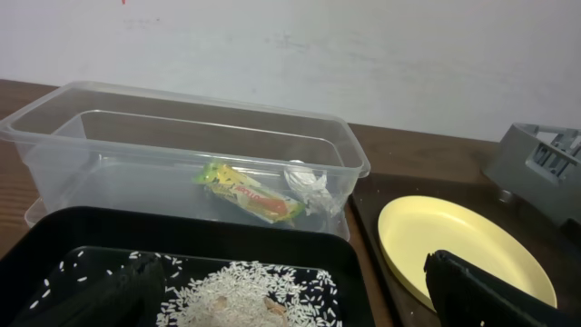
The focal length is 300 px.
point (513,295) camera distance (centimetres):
6.3
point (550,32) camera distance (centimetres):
58.4
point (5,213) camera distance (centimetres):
28.5
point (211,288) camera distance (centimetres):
25.4
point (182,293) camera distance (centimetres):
24.6
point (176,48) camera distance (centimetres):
52.4
